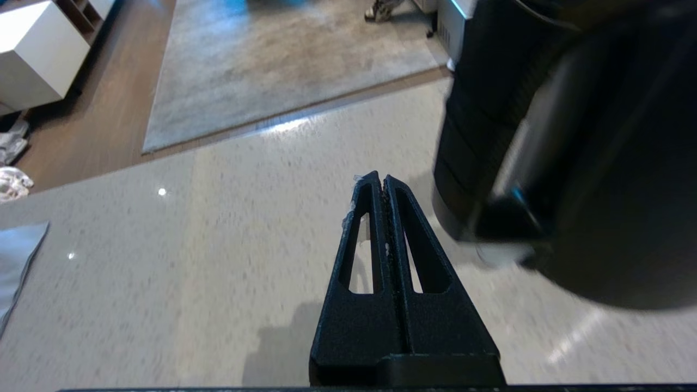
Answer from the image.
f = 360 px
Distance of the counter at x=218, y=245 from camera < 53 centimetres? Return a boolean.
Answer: true
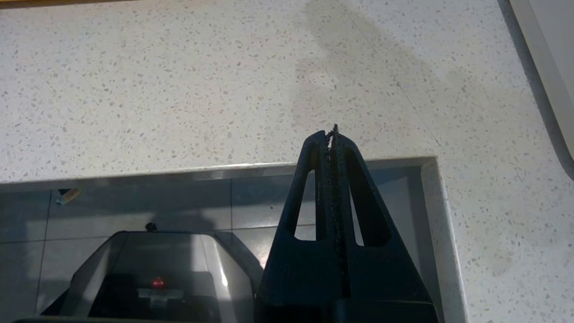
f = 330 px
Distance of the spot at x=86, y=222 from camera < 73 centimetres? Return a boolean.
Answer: false
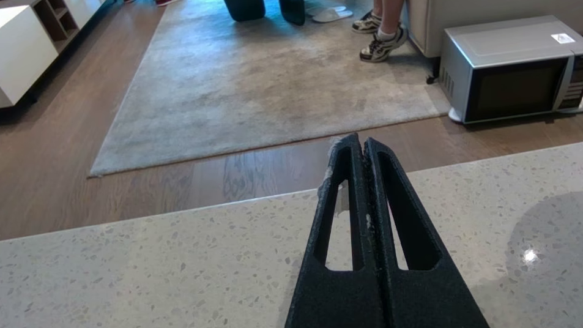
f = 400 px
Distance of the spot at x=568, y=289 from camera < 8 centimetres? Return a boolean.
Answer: false
